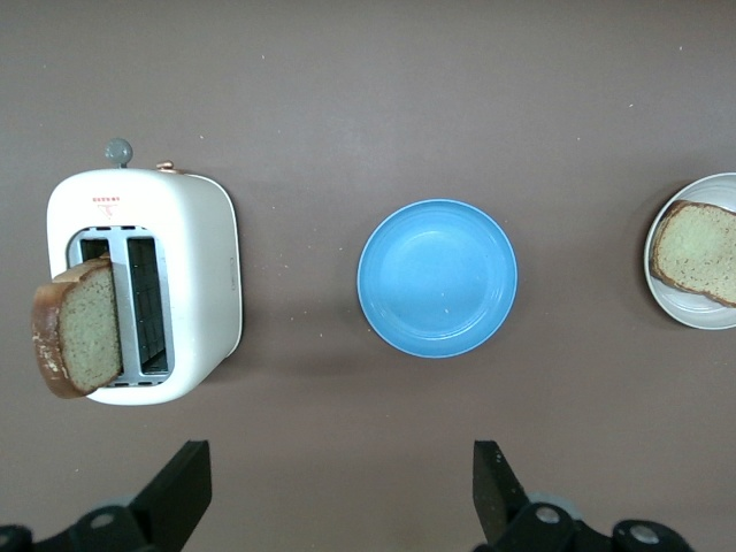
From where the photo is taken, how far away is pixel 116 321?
16.29 inches

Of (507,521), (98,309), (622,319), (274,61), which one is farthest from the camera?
(622,319)

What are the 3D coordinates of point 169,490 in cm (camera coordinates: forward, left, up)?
(12.0, 5.5, -5.7)

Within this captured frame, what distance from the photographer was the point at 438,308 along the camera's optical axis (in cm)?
57.3

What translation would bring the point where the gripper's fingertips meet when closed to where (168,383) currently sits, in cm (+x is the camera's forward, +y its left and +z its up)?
(25.2, 18.0, -3.4)

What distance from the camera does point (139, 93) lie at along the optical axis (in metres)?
0.531

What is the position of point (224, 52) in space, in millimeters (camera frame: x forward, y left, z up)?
(527, 175, 273)

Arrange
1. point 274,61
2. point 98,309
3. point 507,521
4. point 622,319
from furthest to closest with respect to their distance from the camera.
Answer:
point 622,319 > point 274,61 > point 98,309 > point 507,521

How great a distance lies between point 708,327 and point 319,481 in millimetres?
552

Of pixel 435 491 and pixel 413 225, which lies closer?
pixel 413 225

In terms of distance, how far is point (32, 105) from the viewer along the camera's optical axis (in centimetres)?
53.0

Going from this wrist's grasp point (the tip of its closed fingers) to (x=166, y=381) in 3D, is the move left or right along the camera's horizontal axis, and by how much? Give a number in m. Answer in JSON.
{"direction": "left", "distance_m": 0.182}

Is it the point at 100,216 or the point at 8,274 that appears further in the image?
the point at 8,274

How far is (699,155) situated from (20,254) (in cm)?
86.8

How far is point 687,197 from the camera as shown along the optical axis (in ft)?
1.826

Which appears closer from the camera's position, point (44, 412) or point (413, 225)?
point (413, 225)

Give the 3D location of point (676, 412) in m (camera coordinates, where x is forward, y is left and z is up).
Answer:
(0.611, -0.422, -0.181)

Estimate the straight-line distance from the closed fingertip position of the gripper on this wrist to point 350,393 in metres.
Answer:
0.441

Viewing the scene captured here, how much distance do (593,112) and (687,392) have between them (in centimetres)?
40.0

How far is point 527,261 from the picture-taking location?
57.4 cm

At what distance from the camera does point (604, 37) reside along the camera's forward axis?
53.5 centimetres

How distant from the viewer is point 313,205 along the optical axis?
557 millimetres

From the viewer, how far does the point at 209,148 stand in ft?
1.781

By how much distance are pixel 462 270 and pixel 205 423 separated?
1.305 ft

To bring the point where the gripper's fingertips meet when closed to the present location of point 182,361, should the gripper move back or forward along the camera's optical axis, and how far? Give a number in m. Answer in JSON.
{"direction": "forward", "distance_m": 0.251}

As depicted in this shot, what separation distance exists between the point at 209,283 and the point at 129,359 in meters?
0.101

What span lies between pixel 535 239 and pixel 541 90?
18.3 cm
